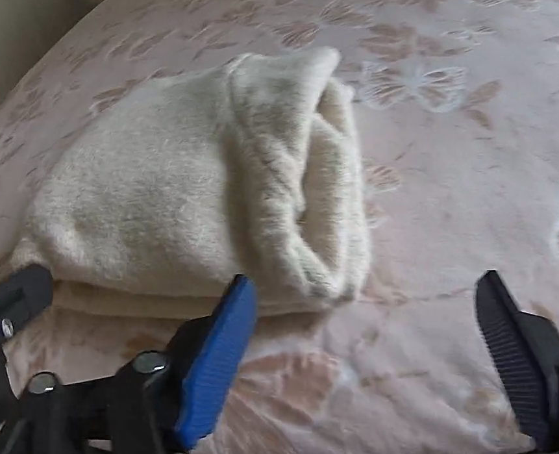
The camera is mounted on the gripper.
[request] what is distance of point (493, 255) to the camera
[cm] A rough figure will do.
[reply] The camera is 22 centimeters from point (493, 255).
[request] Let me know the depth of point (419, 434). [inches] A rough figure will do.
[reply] About 7 inches.
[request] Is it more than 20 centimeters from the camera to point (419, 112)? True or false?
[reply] true
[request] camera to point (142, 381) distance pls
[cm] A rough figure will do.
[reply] Somewhere near 8 centimeters.
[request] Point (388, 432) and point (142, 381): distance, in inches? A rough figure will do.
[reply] Straight line: 6 inches.
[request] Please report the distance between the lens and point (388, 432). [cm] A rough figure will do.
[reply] Its depth is about 20 centimeters.
